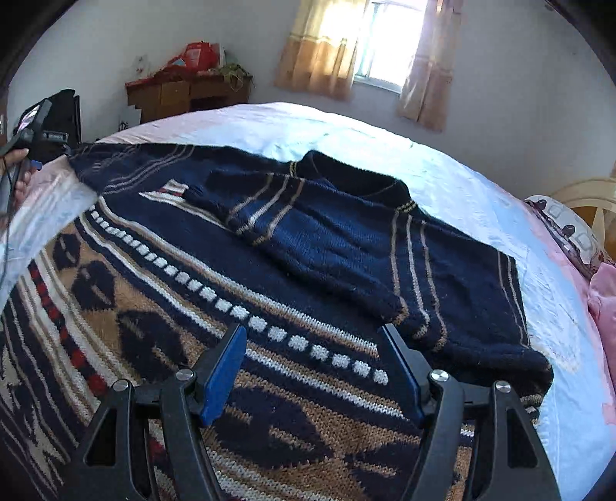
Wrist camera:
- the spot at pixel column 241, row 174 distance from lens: 24.5 centimetres
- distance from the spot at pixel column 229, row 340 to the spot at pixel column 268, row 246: 9.7 centimetres
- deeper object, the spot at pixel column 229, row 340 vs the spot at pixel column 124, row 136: the spot at pixel column 124, row 136
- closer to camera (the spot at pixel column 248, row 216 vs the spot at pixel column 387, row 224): the spot at pixel column 248, row 216
